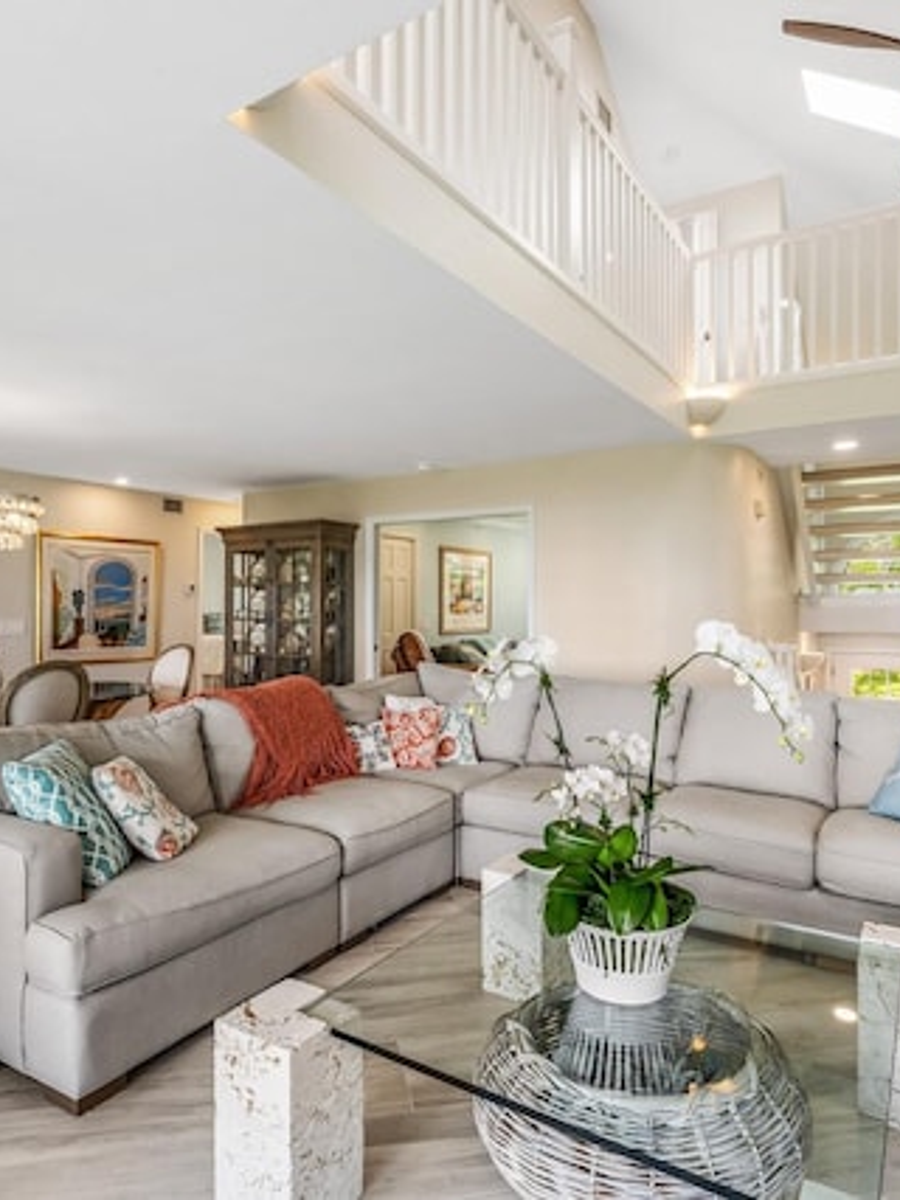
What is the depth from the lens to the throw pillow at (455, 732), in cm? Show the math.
Edge pixels: (458, 707), (458, 765)
True size parallel to the image plane ≈ 28.9 cm
Size in pixels = 765 - 707 = 58 px
Focal length ≈ 810 px
Depth = focal length × true size / size in pixels = 810 × 28.9 / 58 = 403.6 cm
